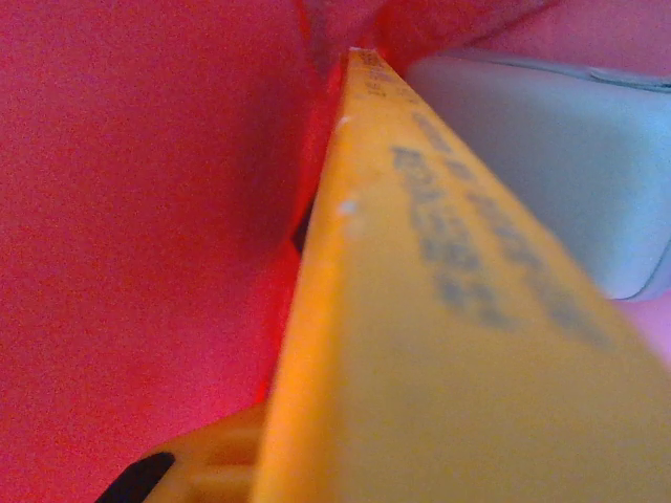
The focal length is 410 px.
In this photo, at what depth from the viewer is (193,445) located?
0.215 feet

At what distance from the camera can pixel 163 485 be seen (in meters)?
0.056

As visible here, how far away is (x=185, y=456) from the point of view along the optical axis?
63 mm

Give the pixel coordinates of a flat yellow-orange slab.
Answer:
[419,314]

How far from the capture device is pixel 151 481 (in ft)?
0.187

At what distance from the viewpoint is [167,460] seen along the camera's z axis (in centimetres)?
6.2
